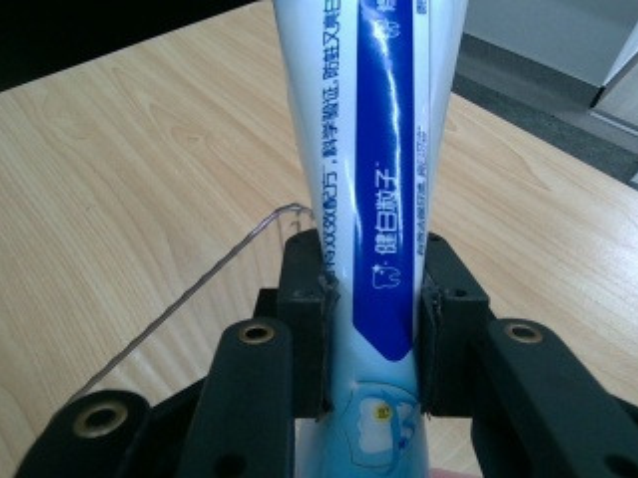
est. distance the surface at <625, 347> to the surface at <561, 138>: 124 centimeters
the surface at <625, 347> observed depth: 22 centimeters
less depth (the surface at <180, 281> vs the surface at <621, 68>): The surface at <180, 281>
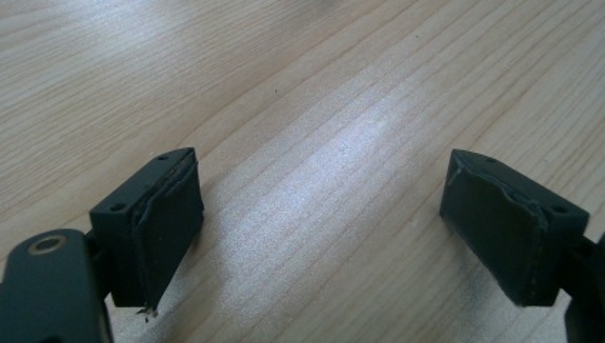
est. distance the surface at <254, 200> to the surface at <508, 225>: 7 centimeters
the surface at <254, 200> observed depth: 11 centimeters
less depth (the surface at <528, 245> vs the surface at <241, 27>): The surface at <528, 245>
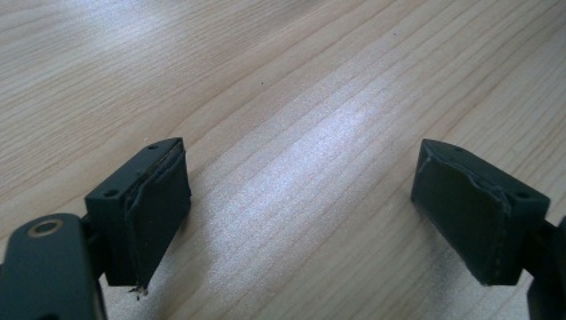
est. distance the surface at <187, 218> to the surface at <186, 176>: 3 centimeters
the surface at <294, 78> observed depth: 13 centimeters
less depth (the surface at <102, 27> vs the surface at <361, 250>): The surface at <361, 250>
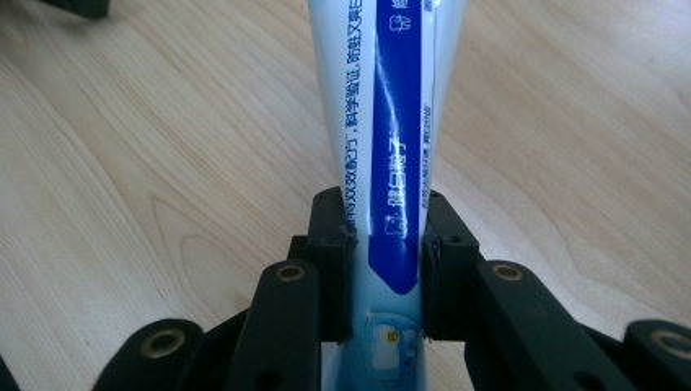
est. distance the surface at <246, 196> to the surface at <369, 336>: 12 centimeters
the surface at <374, 300> observed depth: 8 centimeters
